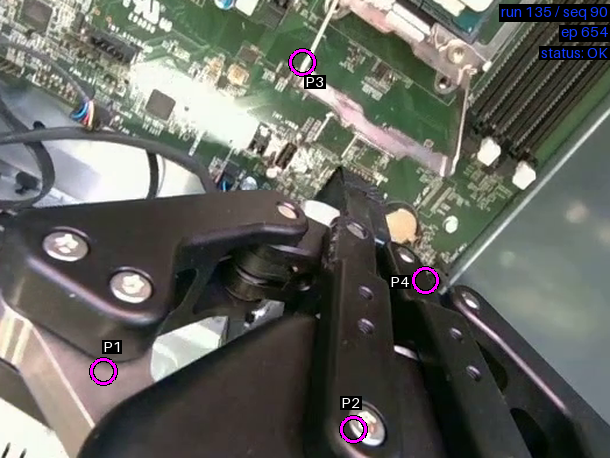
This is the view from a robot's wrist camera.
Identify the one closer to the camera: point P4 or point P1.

Point P1.

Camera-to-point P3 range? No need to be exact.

196 millimeters.

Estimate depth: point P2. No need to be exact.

63 millimeters.

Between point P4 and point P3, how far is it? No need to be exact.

116 millimeters.

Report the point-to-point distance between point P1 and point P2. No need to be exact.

38 millimeters.

